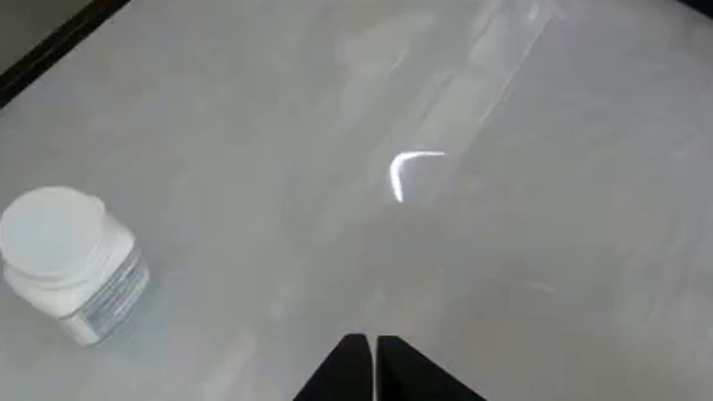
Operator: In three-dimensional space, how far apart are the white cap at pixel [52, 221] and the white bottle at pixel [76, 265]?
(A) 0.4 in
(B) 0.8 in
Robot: (B)
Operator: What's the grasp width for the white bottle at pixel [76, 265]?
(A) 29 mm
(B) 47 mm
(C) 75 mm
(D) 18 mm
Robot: (B)
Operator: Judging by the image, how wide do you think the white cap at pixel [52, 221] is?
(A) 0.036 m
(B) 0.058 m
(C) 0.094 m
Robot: (A)
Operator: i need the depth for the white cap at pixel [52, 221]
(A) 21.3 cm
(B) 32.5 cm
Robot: (A)
